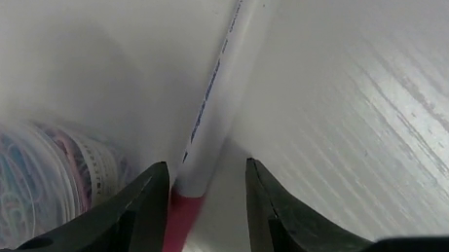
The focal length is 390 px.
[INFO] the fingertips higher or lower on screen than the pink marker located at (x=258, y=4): lower
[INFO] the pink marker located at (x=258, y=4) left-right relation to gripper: right
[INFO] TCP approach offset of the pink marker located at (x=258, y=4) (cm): 4.6
